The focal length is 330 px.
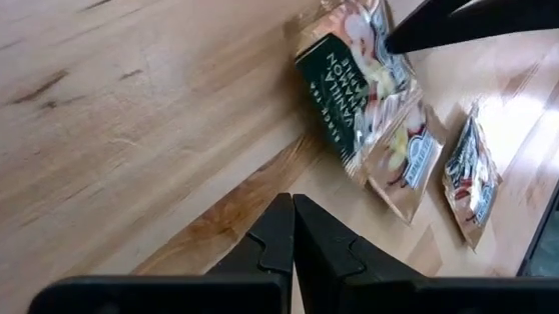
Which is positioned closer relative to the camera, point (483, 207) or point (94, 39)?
point (94, 39)

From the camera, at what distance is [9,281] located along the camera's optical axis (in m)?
0.072

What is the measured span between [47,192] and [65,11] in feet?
0.146

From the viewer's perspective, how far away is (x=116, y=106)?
0.277ft

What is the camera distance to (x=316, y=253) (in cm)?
7.3

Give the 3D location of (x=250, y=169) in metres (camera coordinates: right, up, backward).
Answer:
(-0.010, -0.004, -0.112)

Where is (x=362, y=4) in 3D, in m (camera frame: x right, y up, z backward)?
(0.035, 0.064, -0.138)

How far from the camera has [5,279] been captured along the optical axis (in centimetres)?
7.2

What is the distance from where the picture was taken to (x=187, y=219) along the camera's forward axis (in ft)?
0.324

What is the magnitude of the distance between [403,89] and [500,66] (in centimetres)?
13.8

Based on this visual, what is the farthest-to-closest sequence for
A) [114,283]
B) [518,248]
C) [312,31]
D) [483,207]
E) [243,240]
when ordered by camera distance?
[518,248] > [483,207] > [312,31] > [243,240] > [114,283]

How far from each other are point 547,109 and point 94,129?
382 millimetres

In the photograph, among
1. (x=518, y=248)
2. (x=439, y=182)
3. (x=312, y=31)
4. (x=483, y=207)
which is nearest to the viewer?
(x=312, y=31)

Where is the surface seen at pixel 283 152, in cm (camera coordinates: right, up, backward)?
(0.1, 0.2, -12.0)

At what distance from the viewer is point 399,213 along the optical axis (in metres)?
0.162

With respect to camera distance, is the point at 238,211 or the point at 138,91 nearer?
the point at 138,91

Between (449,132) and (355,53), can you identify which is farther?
(449,132)

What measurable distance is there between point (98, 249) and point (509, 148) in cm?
29.0

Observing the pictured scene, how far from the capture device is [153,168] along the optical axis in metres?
0.091

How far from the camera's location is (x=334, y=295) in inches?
2.50

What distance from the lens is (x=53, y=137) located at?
0.076 metres

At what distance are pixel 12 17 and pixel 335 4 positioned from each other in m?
0.108

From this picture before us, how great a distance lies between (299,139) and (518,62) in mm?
238
